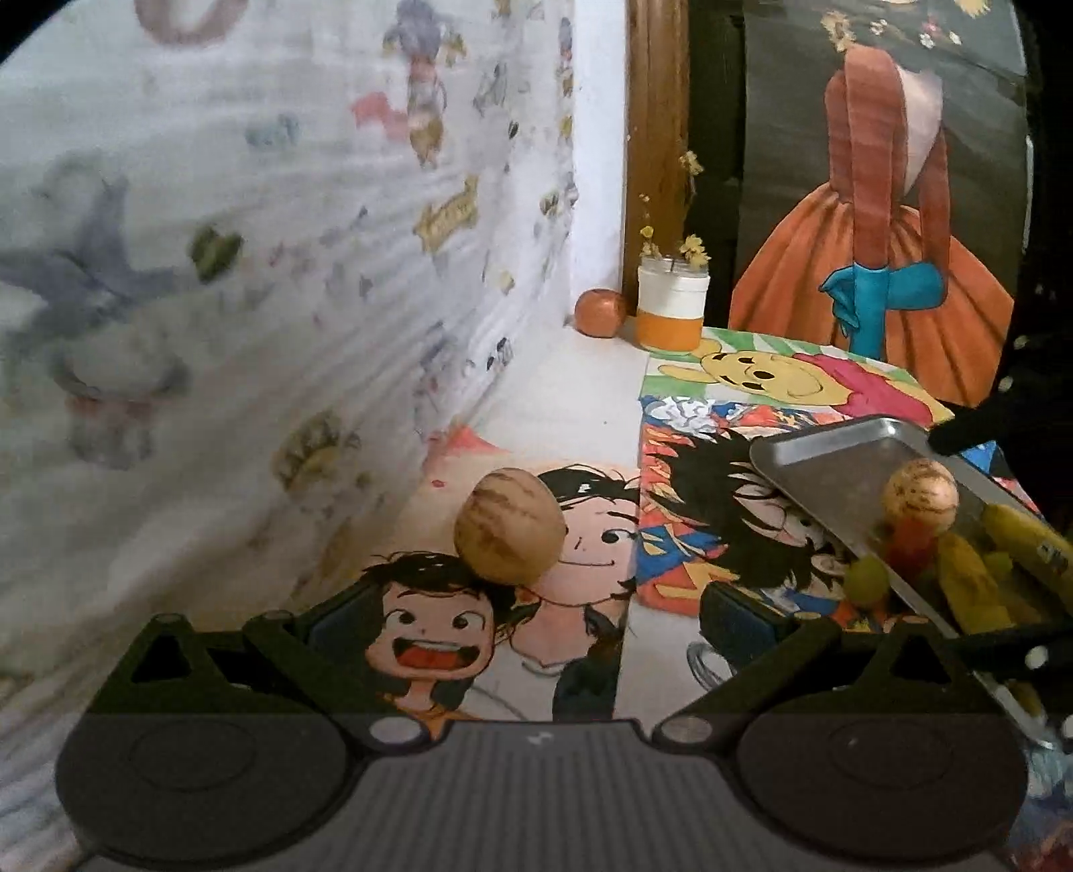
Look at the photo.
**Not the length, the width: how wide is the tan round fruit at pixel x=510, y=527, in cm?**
4.8 cm

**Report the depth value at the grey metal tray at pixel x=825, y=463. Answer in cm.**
33.2 cm

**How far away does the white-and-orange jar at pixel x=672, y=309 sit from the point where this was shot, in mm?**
516 mm

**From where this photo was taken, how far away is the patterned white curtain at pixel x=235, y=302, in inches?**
4.4 in

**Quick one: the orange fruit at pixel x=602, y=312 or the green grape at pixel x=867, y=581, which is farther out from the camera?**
The orange fruit

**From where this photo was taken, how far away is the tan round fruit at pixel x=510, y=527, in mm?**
204 mm

